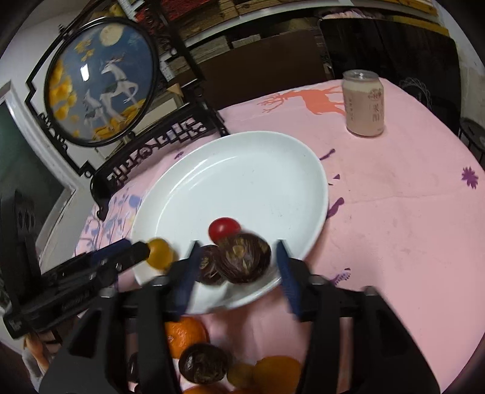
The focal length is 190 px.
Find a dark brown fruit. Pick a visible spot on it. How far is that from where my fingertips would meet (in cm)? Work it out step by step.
Where the fingertips would meet: at (241, 249), depth ≈ 12.9 cm
Dark brown fruit: at (245, 253), depth ≈ 11.4 cm
Forward = object depth − fingertip depth = 11.4 − 12.9 = -1.5 cm
Right of the fingertips ≈ 0.2 cm
Down from the fingertips ≈ -0.2 cm
Straight-line distance = √(forward² + right² + down²) = √((-1.5)² + 0.2² + (-0.2)²) = 1.5 cm
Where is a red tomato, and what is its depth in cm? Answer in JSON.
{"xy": [223, 227], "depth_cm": 17.8}
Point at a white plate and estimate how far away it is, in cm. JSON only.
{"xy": [265, 179], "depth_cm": 23.7}
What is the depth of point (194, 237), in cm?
21.9
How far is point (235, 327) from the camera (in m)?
0.138
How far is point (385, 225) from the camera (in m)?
0.137
